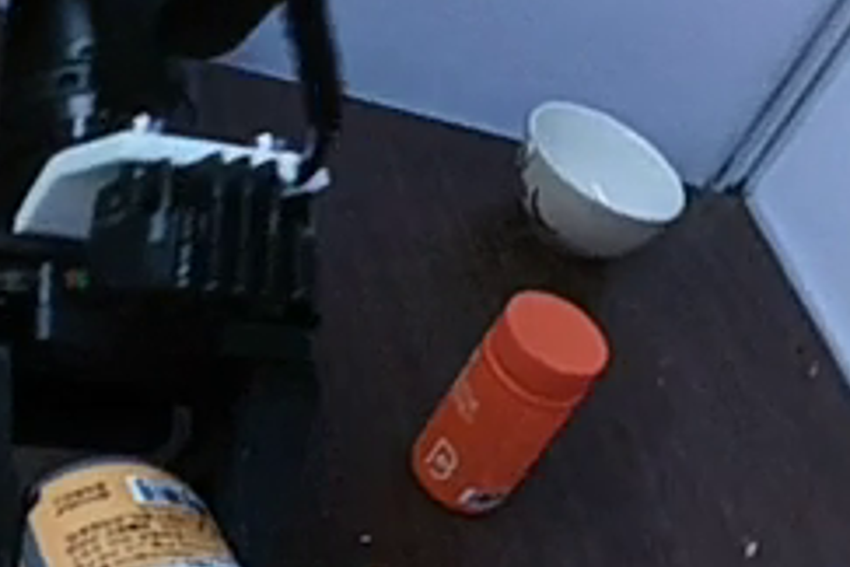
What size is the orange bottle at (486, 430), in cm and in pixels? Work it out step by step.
Real size ≈ 11.6 cm
Edge pixels: (436, 499), (576, 307)
Size in pixels = √((576 - 436)² + (499 - 307)²) = 238 px
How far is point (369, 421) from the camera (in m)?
0.583
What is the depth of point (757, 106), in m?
1.024
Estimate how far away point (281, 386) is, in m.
0.266
